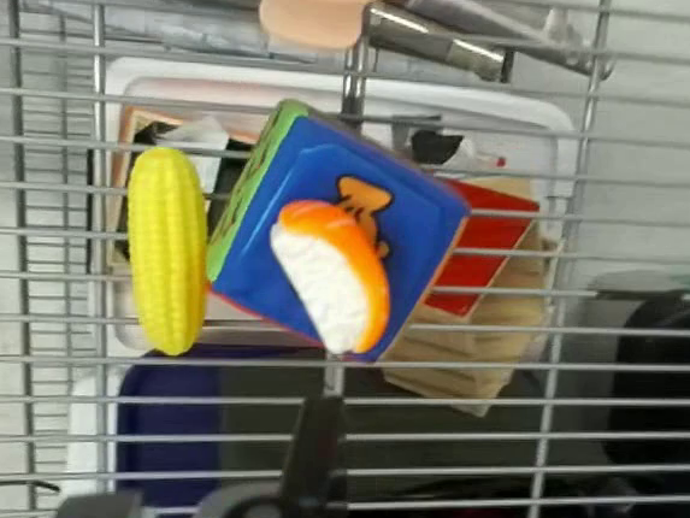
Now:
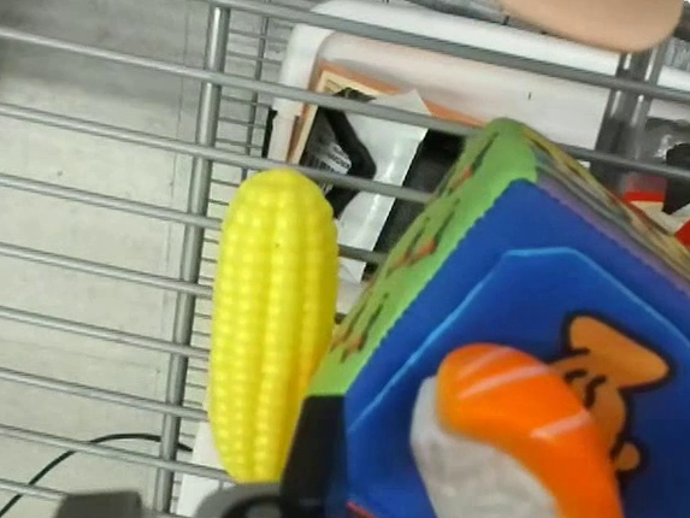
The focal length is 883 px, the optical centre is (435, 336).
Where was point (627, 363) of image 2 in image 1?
[371, 198]
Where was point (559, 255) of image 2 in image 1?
[327, 149]
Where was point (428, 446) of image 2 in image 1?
[281, 245]
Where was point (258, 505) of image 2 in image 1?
on the gripper
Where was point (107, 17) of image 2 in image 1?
out of view
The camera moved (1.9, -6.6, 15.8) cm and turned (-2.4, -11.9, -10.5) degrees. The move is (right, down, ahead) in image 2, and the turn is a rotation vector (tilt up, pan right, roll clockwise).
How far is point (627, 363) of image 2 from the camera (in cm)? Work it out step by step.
Match in image 1: (371, 198)
Lens distortion: small
Corrected for the turn = (371, 198) rotated by (2.4, 11.9, 10.5) degrees = (585, 166)
Disparity in y = 166 − 363 = -197 px
Pixels from centre = 166 − 336 = -170 px
Depth = (focal length × move down − pixels from centre × move ahead) ÷ disparity = (883 × (-6.6) − (-170) × 15.8) ÷ (-197) = (-5827.8 − (-2686)) ÷ (-197) = -3141.8 ÷ (-197) = 15.9 cm
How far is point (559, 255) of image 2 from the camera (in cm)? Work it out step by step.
Match in image 1: (327, 149)
Lens distortion: small
Corrected for the turn = (327, 149) rotated by (2.4, 11.9, 10.5) degrees = (550, 110)
Disparity in y = 110 − 255 = -145 px
Pixels from centre = 110 − 336 = -226 px
Depth = (focal length × move down − pixels from centre × move ahead) ÷ disparity = (883 × (-6.6) − (-226) × 15.8) ÷ (-145) = (-5827.8 − (-3570.8)) ÷ (-145) = -2257 ÷ (-145) = 15.6 cm
